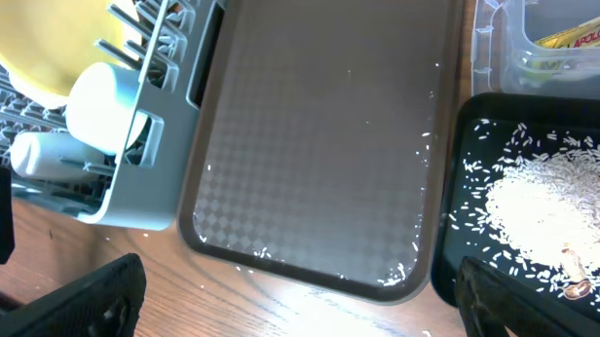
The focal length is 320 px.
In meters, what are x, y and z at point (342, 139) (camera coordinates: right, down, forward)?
(0.047, -0.032, 0.354)

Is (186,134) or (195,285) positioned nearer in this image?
(195,285)

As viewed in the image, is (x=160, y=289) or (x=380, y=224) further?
(x=160, y=289)

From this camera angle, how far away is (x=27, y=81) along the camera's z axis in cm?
36.5

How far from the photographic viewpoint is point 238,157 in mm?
397

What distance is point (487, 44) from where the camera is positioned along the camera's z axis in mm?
318

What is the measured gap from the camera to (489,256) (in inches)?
11.21

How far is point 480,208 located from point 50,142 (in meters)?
0.504

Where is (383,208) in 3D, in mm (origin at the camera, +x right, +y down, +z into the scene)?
(85, 41, 324)

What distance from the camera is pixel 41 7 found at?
37.2cm

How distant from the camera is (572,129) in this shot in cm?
28.2

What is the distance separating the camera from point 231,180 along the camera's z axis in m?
0.394

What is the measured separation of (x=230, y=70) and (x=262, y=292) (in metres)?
0.288

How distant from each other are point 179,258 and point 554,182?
411 mm

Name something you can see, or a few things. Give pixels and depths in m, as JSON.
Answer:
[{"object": "black tray", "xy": [474, 237], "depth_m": 0.292}]

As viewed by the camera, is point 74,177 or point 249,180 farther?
point 74,177

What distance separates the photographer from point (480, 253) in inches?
11.32

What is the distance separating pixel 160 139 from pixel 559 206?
41.6 cm
